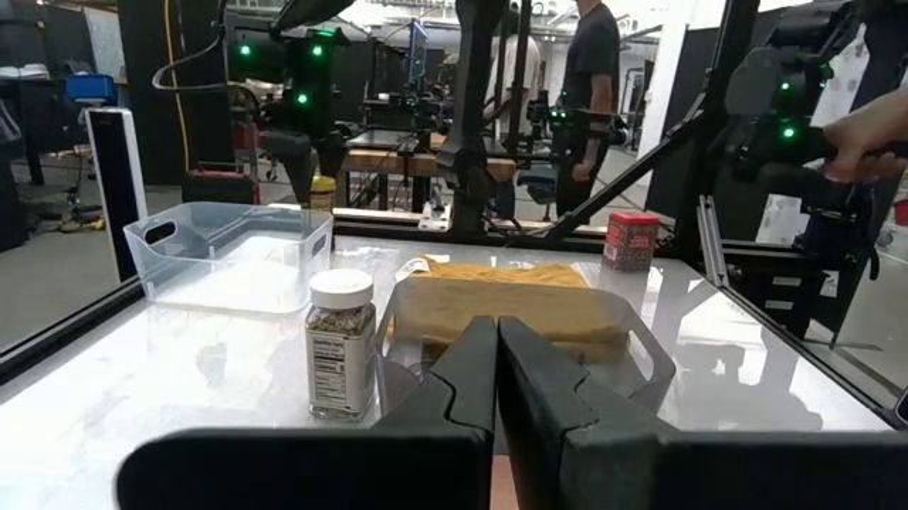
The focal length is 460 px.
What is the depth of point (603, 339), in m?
0.441
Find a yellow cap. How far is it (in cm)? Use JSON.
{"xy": [322, 183], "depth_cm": 57.7}
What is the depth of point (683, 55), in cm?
323.2
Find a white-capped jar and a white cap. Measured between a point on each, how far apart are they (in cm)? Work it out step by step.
White-capped jar: pixel (342, 313), depth ≈ 31.6 cm
White cap: pixel (338, 285), depth ≈ 31.7 cm
Offset in the image plane ≈ 2.0 cm
Depth offset = 31.7 - 31.6 = 0.1 cm
Total distance = √(offset in the image plane² + depth offset²) = √(2.0² + 0.1²) = 2.0 cm
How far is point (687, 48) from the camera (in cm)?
320.2
